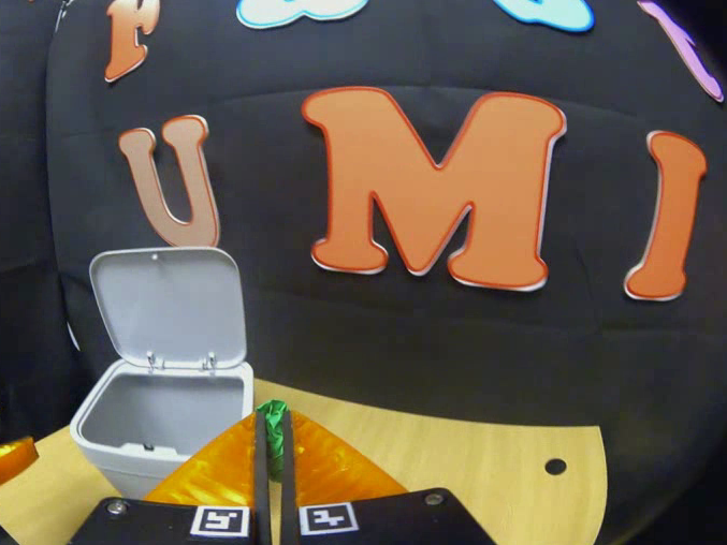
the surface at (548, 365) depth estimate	548 mm.
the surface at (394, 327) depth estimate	586 mm.
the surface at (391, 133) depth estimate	446 mm.
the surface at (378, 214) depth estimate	505 mm.
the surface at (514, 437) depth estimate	636 mm.
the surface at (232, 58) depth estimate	437 mm.
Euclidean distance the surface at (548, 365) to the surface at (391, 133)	513 mm.
